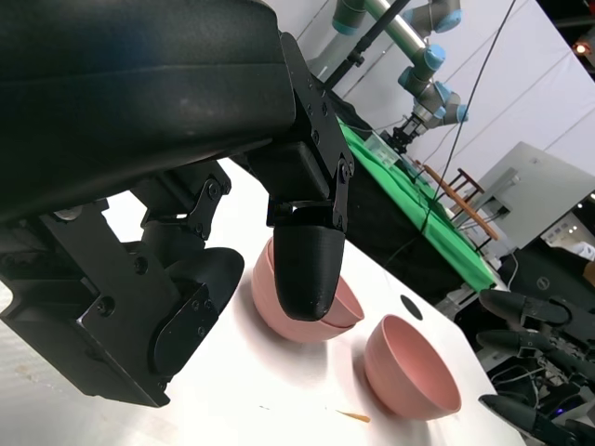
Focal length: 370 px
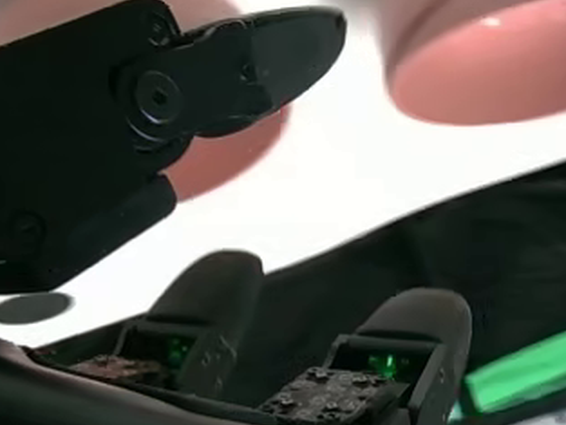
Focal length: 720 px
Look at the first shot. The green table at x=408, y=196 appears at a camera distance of 1.12 meters.
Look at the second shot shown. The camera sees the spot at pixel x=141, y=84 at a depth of 0.09 meters.
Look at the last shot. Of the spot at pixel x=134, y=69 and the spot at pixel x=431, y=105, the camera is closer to the spot at pixel x=134, y=69.
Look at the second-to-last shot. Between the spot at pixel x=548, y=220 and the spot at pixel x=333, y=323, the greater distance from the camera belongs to the spot at pixel x=548, y=220.
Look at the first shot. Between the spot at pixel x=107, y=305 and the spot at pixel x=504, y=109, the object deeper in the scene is the spot at pixel x=504, y=109.
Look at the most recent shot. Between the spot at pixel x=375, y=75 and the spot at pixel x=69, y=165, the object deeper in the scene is the spot at pixel x=375, y=75.
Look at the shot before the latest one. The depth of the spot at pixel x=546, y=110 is 2.12 meters.
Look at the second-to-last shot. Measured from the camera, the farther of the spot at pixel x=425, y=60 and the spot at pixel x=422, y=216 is the spot at pixel x=425, y=60.
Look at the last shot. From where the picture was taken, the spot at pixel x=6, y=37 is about 0.26 meters away.
